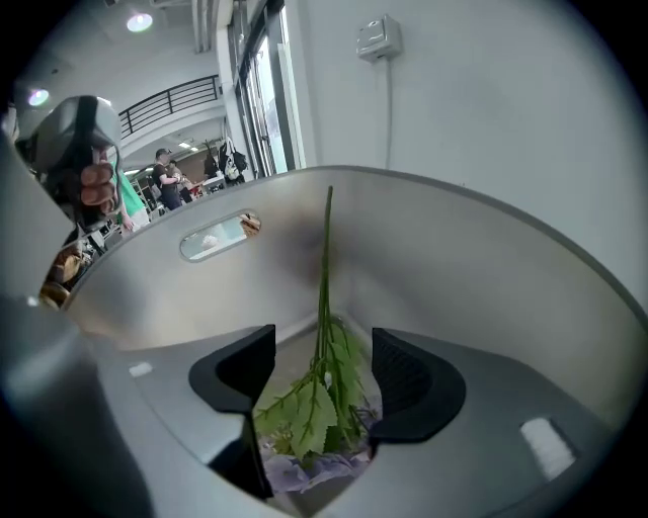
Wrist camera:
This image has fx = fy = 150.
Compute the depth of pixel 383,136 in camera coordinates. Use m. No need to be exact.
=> Maybe 0.27 metres.
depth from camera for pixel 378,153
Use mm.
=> Close to 305 millimetres.
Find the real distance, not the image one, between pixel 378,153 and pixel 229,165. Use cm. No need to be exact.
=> I'd say 366 centimetres.
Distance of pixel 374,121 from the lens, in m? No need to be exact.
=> Its depth is about 0.27 metres.
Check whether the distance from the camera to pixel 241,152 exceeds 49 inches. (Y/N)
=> Y
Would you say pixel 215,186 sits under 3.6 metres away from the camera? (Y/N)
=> Y
